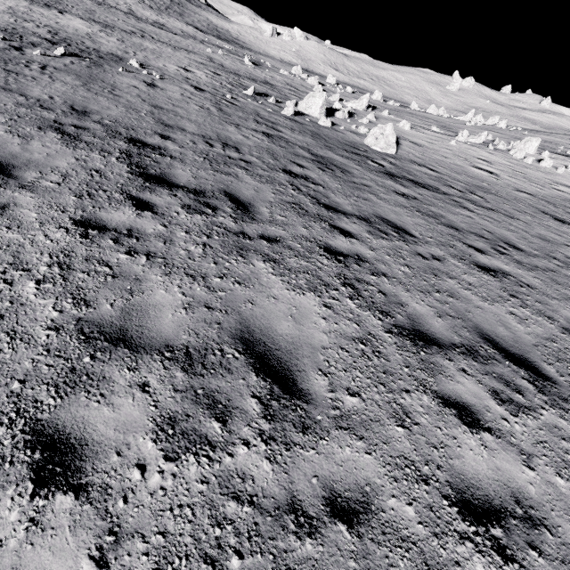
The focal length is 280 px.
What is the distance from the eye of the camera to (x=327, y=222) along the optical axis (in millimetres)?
6566

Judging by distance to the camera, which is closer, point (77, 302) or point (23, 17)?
point (77, 302)

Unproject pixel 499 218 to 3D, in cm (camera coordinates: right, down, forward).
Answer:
(792, -245, 1054)

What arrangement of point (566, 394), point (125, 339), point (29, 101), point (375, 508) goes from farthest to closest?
point (29, 101) → point (566, 394) → point (125, 339) → point (375, 508)

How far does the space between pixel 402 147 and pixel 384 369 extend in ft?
55.4

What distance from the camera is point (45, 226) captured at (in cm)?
400

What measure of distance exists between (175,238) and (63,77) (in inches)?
398

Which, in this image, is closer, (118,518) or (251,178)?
(118,518)

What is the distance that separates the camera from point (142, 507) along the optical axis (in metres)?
2.05

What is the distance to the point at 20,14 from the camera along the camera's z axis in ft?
56.2

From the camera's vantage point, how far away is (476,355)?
4.38 metres

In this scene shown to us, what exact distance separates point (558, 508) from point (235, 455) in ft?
10.9

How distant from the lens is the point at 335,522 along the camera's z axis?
90.4 inches

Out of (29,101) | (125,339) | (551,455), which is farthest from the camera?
(29,101)

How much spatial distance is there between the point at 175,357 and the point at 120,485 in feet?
3.79

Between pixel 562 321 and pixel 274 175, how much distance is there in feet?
24.4

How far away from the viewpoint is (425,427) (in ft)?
10.5

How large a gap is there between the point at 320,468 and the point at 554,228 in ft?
45.9

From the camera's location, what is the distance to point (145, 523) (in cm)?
200

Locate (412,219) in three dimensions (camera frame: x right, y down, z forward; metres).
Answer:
(3.71, -1.90, 8.27)

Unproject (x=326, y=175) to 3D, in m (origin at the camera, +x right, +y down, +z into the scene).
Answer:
(1.36, -3.61, 9.34)

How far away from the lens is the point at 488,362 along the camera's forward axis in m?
4.34

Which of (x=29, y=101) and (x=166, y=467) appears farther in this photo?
(x=29, y=101)
